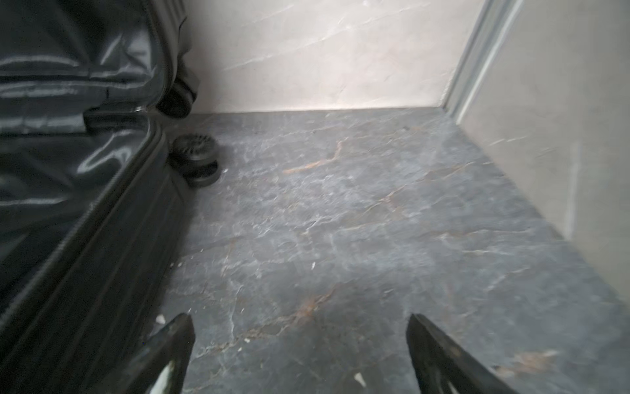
What's the range from the camera to the zippers at (76, 230)?
A) 19 centimeters
B) 8 centimeters
C) 12 centimeters
Answer: C)
Could you estimate how far the wheel at (196, 158) is from the camera?
A) 40 centimeters
B) 25 centimeters
Answer: B)
ok so the spot at (397, 196) and the spot at (201, 117), which one is further away from the camera in this shot
A) the spot at (201, 117)
B) the spot at (397, 196)
Answer: A)
Along the viewing direction, how far away is the spot at (386, 238)?
A) 23 centimeters
B) 39 centimeters
C) 8 centimeters
D) 14 centimeters
Answer: A)
Judge whether the spot at (129, 222) lies more than 30 centimeters away from the camera.
A) No
B) Yes
Answer: A)
How far off is the spot at (196, 183) from whoever took this picture?
A) 19 centimeters
B) 27 centimeters
C) 13 centimeters
Answer: B)
Looking at this photo, what's the depth of the spot at (340, 184)?
A) 28 centimeters
B) 62 centimeters
C) 13 centimeters
Answer: A)
I'd like the distance from the camera to the spot at (544, 342).
A) 25 centimeters
B) 11 centimeters
C) 38 centimeters
D) 17 centimeters
Answer: D)
